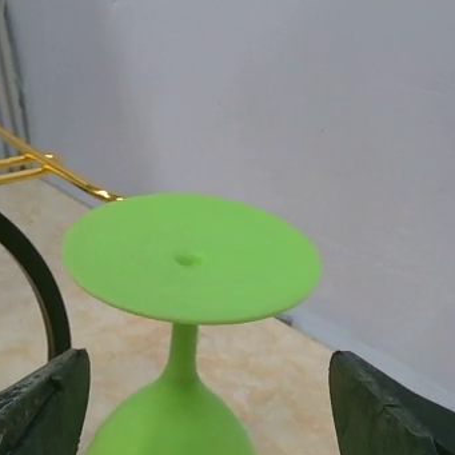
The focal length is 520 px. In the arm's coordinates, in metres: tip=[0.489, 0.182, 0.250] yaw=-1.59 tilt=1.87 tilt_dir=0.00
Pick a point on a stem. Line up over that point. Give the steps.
Stem: pixel (179, 370)
Spot straight below the gripper: (209, 361)
Gap right in the image ≈ -0.009 m
Gap up in the image ≈ 0.023 m
Image right, in the arm's axes = (cos(yaw), sin(yaw)) = (cos(-1.59), sin(-1.59)) = (-0.019, -1.000)
Image up, in the arm's axes = (-sin(yaw), cos(yaw)) = (1.000, -0.019)
Move = gap right × image right + gap up × image up = -0.009 × (-0.019, -1.000) + 0.023 × (1.000, -0.019) = (0.023, 0.009) m
Goal = tip + move = (0.489, 0.182) + (0.023, 0.009) = (0.512, 0.191) m
Distance to move = √(0.023² + 0.009²) = 0.025 m
Lined up before moving (within 0.02 m)? 0.025 ≥ 0.02, so no
